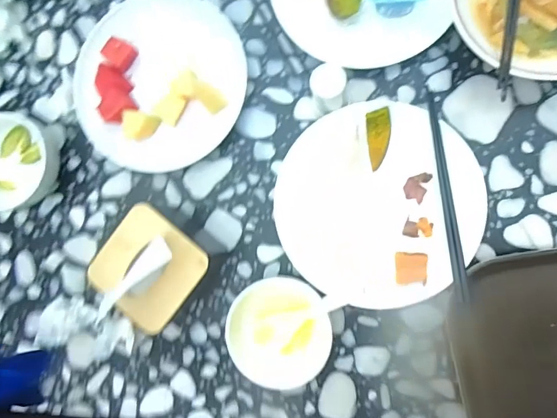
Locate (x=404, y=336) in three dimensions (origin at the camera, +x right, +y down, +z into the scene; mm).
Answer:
(146, 145, 494)

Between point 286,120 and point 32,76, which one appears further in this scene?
point 32,76

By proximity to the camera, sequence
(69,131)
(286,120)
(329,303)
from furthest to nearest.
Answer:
1. (69,131)
2. (286,120)
3. (329,303)

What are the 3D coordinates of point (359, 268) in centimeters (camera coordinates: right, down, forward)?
(9.2, 6.6, 48.3)

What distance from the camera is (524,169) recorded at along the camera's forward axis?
1.539 feet

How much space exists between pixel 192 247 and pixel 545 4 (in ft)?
1.46

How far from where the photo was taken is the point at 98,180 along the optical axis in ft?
1.81

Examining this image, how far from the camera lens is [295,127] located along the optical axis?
0.51 meters

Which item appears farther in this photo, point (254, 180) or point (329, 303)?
point (254, 180)

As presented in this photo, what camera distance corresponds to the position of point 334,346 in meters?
0.50

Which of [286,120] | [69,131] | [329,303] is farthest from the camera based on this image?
[69,131]

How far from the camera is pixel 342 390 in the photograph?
50.3 cm

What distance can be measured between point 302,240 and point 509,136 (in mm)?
261

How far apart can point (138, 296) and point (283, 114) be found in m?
0.27

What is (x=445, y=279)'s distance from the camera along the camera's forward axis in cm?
46.3

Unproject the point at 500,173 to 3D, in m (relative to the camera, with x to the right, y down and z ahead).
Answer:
(0.250, -0.040, 0.474)

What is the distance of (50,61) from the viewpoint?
0.56m

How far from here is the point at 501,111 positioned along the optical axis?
1.541 feet

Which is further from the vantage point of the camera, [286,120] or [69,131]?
[69,131]

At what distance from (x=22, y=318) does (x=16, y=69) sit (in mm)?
342

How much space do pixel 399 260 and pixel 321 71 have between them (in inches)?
8.84

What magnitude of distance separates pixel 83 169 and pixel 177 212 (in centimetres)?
14.3

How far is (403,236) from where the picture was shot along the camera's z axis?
0.48 m
